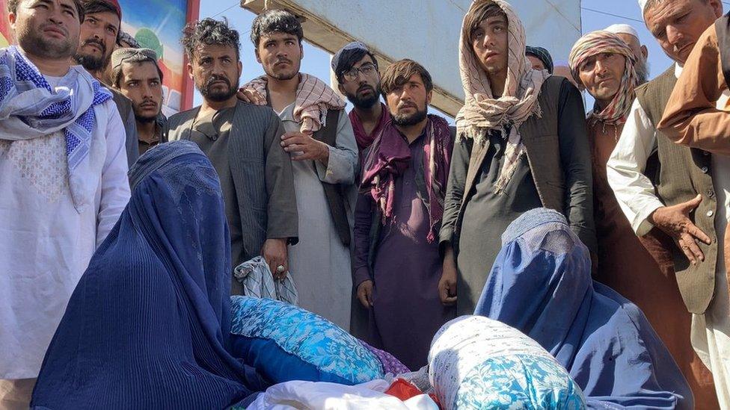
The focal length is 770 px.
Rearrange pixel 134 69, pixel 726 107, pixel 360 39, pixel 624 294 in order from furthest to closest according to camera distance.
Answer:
pixel 360 39 → pixel 134 69 → pixel 624 294 → pixel 726 107

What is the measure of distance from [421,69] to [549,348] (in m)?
2.12

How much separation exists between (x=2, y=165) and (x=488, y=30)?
228 cm

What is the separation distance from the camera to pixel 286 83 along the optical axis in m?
4.39

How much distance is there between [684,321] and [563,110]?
1083 mm

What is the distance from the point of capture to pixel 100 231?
3064mm

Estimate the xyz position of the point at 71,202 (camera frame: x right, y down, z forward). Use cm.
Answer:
(-113, -1, 295)

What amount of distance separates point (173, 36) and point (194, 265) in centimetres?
396

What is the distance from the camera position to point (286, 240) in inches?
148

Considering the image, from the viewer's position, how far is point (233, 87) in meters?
4.06

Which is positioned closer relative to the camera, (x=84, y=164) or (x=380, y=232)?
(x=84, y=164)

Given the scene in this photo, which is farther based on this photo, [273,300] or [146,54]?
[146,54]

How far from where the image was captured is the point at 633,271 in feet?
11.1

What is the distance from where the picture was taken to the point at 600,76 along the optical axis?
374 centimetres

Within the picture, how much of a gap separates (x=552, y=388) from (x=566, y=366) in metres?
0.77

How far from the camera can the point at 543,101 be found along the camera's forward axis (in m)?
3.60

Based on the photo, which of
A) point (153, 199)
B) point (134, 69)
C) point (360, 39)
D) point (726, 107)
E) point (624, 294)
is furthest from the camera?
point (360, 39)

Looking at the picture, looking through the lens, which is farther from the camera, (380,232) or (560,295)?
(380,232)

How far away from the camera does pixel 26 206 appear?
113 inches

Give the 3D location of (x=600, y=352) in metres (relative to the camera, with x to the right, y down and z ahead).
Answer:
(0.72, 0.45, 2.35)

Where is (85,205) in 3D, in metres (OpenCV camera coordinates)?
(-1.08, 0.00, 2.97)

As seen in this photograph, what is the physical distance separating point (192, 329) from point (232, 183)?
1.72 metres

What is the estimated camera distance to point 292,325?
7.04ft
